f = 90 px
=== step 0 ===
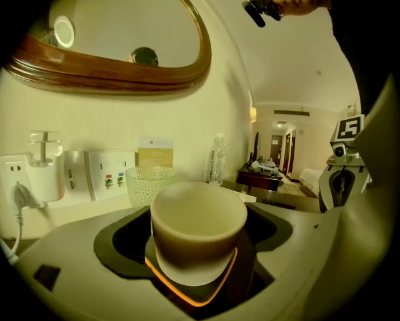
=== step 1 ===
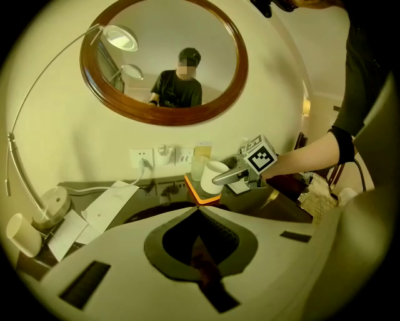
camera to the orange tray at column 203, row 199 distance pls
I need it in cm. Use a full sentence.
The range from the camera to the orange tray at column 203, row 199 is 31.8 centimeters.

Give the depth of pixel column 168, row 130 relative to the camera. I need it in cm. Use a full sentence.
From where the picture was taken, pixel column 168, row 130 is about 37.6 centimeters away.

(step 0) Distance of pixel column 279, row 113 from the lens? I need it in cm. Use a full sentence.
As far as I can tell, pixel column 279, row 113 is 269.5 centimeters from the camera.

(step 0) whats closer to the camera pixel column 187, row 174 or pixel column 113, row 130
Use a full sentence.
The nearer to the camera, of pixel column 187, row 174 and pixel column 113, row 130, is pixel column 113, row 130.

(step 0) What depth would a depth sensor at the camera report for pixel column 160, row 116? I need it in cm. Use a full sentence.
The range from the camera to pixel column 160, row 116 is 21.2 centimeters.

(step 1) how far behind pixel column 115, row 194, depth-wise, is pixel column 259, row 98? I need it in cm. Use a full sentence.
The additional distance from the camera to pixel column 259, row 98, beyond pixel column 115, row 194, is 24.9 centimeters.

